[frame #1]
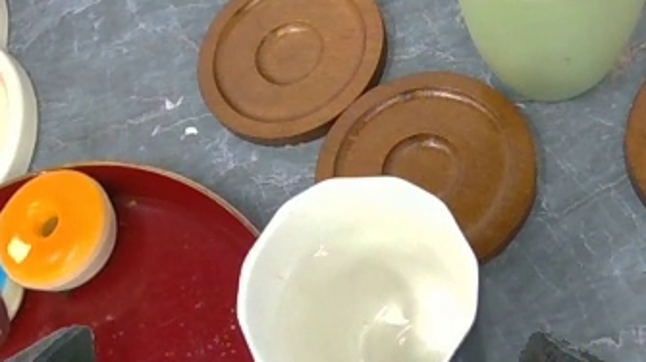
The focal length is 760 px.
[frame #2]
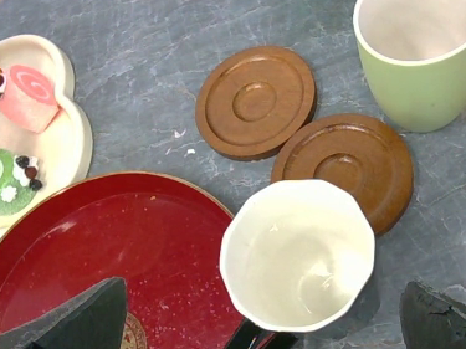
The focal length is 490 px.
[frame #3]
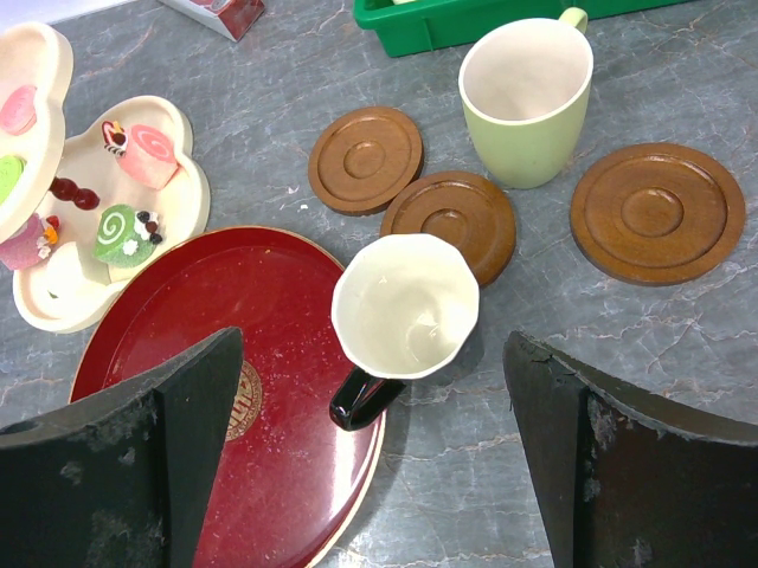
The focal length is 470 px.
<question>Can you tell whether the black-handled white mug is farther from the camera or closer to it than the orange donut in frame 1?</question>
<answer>Closer.</answer>
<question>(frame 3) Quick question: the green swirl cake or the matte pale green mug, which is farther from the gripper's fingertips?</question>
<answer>The green swirl cake.</answer>
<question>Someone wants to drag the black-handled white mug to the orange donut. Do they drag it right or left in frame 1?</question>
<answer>Left.</answer>
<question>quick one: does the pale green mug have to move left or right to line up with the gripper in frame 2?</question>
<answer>Left.</answer>
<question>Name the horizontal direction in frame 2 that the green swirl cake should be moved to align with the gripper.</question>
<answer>Right.</answer>
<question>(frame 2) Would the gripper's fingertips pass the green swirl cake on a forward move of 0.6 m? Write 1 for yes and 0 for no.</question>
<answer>1</answer>
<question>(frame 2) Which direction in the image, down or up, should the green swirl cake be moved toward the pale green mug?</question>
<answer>Up.</answer>
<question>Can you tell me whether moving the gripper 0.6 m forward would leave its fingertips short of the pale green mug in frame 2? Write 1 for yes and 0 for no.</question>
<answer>0</answer>
